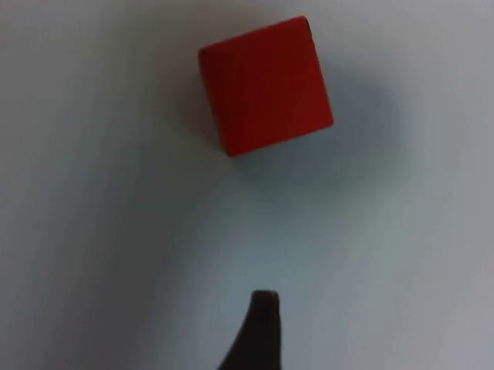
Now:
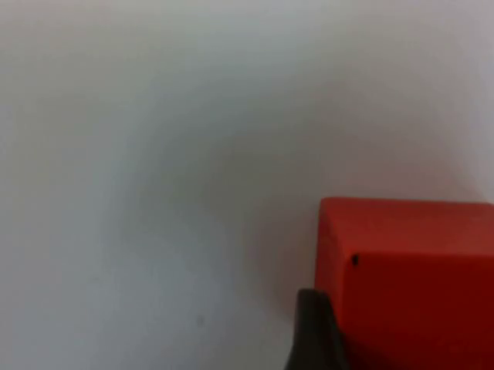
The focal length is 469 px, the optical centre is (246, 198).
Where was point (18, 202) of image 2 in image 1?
[23, 90]
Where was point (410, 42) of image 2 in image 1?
out of view
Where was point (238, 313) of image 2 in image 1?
[171, 143]
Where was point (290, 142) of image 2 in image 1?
[187, 33]
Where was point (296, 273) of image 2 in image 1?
[202, 112]
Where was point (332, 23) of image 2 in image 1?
out of view
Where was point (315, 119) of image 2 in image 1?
[198, 18]
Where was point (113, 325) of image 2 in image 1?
[94, 164]
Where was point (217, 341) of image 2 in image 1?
[161, 163]
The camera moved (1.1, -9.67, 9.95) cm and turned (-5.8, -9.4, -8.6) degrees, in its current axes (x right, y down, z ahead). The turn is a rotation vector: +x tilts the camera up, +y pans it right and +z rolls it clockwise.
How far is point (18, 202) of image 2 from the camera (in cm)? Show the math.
Match in image 1: (23, 90)
Lens distortion: small
Without the rotation = (23, 90) rotated by (5.8, 9.4, 8.6) degrees = (127, 21)
Disparity in y = 21 − 202 = -181 px
Pixels from centre = 21 − 198 = -177 px
Depth = (focal length × move down − pixels from centre × move ahead) / disparity = (469 × (-9.67) − (-177) × 9.95) / (-181) = (-4535.23 − (-1761.15)) / (-181) = -2774.08 / (-181) = 15.3 cm
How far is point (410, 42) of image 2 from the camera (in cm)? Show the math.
Match in image 1: out of view, so can't triangulate
Estimated depth ≈ 13.3 cm
